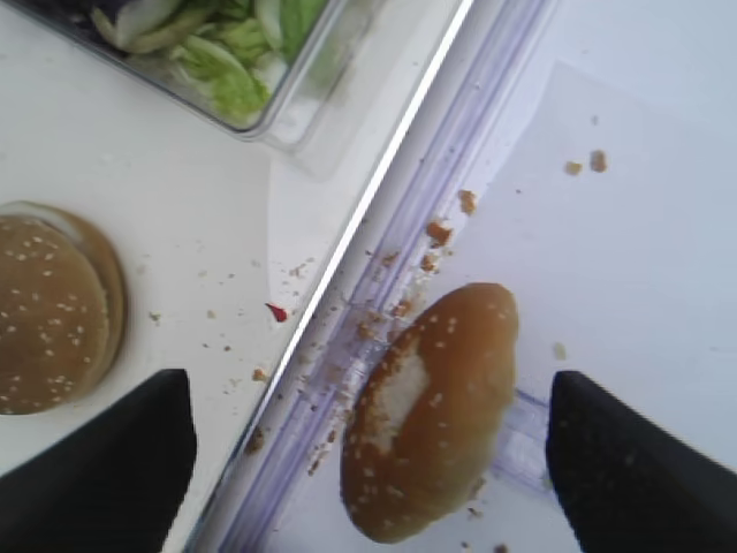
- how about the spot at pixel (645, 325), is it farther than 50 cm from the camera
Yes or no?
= No.
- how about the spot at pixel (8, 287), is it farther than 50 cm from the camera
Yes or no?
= No.
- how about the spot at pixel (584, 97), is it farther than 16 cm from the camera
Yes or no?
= Yes.
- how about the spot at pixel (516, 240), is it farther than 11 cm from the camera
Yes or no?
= Yes.
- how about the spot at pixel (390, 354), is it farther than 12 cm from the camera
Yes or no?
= Yes.
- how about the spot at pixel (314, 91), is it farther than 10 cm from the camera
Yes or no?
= Yes.
